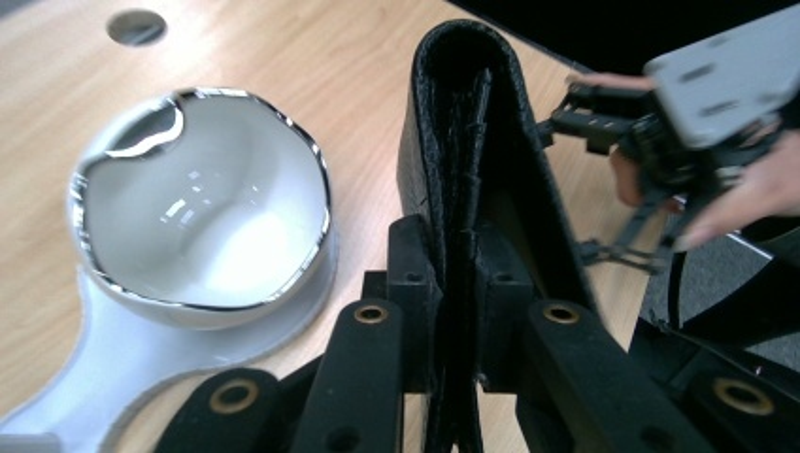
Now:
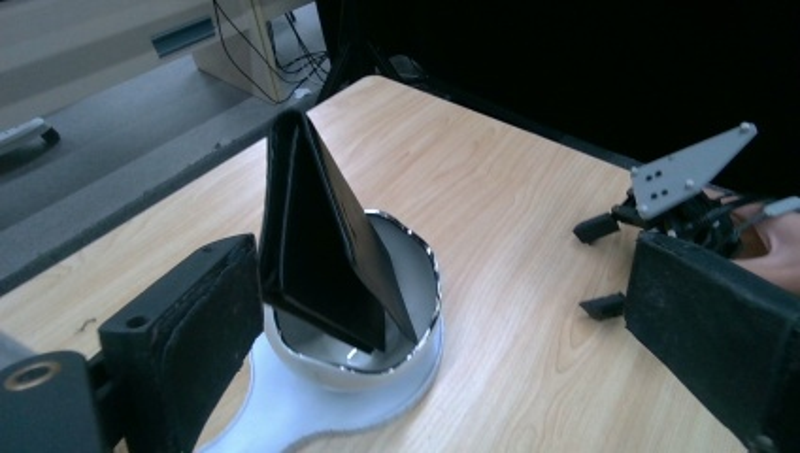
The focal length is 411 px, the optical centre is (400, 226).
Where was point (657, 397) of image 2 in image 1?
hidden
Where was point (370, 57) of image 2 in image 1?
out of view
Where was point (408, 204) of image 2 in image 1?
[297, 85]
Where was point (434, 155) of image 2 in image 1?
[331, 22]
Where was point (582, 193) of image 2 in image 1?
hidden
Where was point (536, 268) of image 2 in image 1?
hidden
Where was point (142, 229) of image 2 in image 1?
out of view
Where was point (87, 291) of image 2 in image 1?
out of view
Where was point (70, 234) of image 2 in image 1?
out of view
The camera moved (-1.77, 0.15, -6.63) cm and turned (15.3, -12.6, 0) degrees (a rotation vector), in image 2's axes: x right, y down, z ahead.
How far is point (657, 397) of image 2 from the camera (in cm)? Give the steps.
Same point in image 1: hidden, so can't triangulate
Depth by eye ≈ 32.6 cm
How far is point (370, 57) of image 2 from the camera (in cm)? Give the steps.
Same point in image 1: out of view, so can't triangulate
Depth by eye ≈ 133.5 cm
